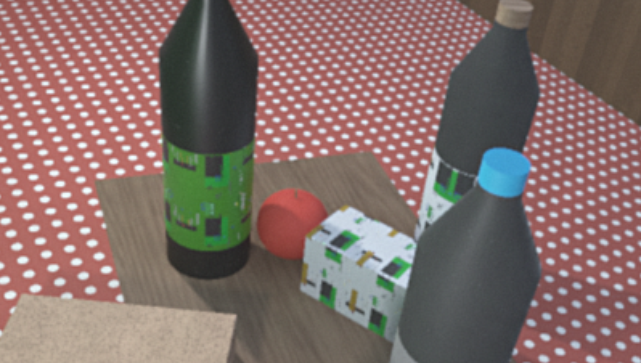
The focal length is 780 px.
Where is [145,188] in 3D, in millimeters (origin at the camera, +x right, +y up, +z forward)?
(-203, -10, 937)

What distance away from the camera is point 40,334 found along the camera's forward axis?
0.672m

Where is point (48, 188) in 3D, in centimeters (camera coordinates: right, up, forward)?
(-30.7, -1.0, 92.2)

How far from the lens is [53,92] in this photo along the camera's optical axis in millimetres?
1095

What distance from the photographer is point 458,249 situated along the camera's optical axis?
0.490 m

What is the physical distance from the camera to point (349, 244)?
30.16 inches

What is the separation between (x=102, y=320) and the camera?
0.692 metres

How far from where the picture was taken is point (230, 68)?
0.690m

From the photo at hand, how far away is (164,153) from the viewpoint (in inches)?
29.78

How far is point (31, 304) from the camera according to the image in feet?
2.297

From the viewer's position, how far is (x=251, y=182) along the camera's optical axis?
787 mm
